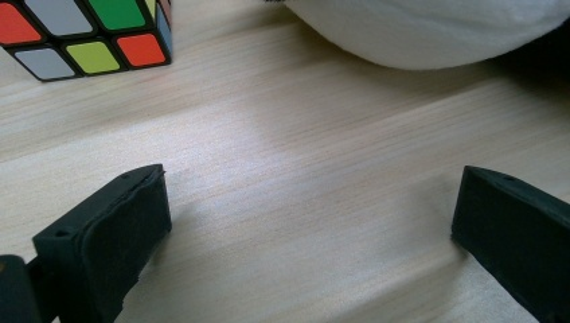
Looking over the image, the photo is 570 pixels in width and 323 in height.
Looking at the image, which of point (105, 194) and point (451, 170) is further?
point (451, 170)

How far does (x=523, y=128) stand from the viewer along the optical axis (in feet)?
0.37

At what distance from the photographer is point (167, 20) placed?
0.421 ft

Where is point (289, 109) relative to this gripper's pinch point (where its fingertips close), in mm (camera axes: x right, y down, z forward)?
(-8, -28, 4)

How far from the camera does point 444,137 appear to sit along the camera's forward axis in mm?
112

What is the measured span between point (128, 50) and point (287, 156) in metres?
0.08

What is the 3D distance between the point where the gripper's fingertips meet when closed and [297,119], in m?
0.03

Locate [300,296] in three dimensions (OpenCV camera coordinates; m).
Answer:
(0.005, 0.041, 0.088)

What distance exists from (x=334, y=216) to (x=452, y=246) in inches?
1.55

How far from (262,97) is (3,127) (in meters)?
0.10

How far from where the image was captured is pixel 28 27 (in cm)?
10.0

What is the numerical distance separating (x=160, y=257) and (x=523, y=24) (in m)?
0.12

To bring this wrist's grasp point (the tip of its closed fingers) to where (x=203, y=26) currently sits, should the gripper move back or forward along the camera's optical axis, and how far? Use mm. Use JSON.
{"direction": "forward", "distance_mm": 25}

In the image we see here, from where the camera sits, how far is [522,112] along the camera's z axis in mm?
117

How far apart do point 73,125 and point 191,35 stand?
63mm

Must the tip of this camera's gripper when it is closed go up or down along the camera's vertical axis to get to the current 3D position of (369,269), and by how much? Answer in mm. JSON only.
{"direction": "down", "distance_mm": 27}

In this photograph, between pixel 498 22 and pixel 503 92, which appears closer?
pixel 498 22

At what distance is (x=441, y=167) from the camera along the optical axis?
0.11 metres

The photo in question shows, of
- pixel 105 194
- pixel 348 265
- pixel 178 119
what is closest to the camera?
pixel 105 194

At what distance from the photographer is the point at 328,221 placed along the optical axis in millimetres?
98

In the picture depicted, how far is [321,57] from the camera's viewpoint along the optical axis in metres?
0.13

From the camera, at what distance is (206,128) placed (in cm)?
11.4

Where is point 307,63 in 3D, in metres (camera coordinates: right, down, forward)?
(0.010, -0.043, 0.128)

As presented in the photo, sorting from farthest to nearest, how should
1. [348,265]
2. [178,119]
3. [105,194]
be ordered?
[178,119] → [348,265] → [105,194]

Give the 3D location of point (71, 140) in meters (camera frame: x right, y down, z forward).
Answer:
(-0.082, -0.008, 0.111)

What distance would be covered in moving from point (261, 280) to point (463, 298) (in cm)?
6.2
